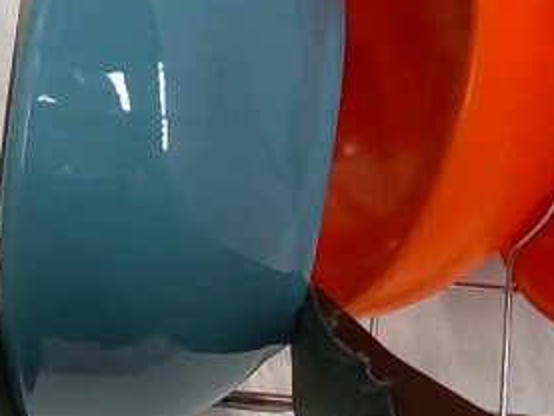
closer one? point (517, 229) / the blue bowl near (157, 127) blue bowl near (157, 127)
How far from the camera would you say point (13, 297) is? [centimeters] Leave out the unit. 10.5
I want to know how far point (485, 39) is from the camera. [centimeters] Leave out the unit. 13.7
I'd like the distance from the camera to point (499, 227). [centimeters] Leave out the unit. 16.0
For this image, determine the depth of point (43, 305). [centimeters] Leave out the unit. 10.5
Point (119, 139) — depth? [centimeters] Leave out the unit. 10.1
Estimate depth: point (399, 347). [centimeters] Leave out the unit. 26.8
